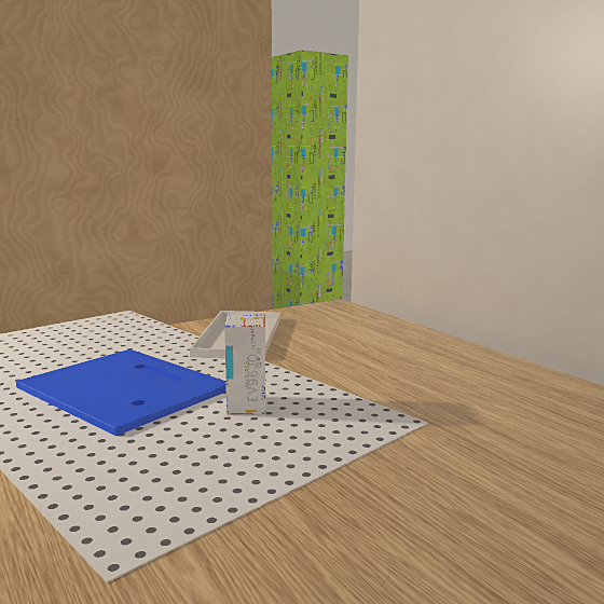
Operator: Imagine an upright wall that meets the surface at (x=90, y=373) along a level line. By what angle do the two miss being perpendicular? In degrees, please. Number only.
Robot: 0
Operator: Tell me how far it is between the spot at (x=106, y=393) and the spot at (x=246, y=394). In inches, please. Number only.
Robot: 6.3
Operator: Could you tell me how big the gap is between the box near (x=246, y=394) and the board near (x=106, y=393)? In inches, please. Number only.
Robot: 0.5
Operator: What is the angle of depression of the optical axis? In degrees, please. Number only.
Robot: 14
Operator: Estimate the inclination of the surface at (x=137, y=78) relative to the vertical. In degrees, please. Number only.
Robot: 0
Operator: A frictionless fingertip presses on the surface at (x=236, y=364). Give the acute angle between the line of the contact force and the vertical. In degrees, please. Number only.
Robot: 90
